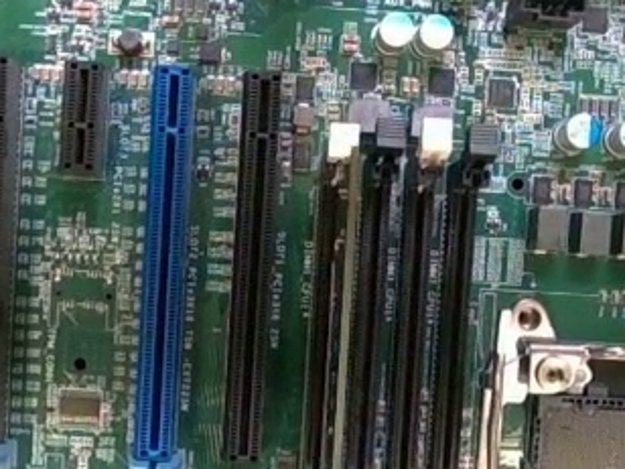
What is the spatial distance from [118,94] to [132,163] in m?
0.016

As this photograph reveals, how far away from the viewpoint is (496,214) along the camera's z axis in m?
0.196

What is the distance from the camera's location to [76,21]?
18.8 cm

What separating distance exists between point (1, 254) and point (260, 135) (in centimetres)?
6.5

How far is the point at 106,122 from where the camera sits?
0.182 m

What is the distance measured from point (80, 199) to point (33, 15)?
1.75 inches

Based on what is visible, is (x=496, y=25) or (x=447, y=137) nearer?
(x=447, y=137)

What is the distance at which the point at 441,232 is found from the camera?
0.193 metres

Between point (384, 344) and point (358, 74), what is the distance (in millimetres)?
64

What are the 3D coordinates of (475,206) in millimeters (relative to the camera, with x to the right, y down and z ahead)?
(38, -6, 192)

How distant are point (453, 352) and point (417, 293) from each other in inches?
0.65

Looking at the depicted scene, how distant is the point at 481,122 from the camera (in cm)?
19.7

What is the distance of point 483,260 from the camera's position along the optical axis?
19.5 centimetres

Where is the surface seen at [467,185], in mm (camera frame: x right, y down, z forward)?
(35, -11, 187)

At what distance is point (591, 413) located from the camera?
0.194 meters

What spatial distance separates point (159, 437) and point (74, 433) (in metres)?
0.023

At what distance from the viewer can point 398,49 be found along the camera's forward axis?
7.55 inches

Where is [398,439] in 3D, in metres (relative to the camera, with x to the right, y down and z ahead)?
(0.021, 0.049, 0.189)

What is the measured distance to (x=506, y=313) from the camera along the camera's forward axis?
19.3 centimetres
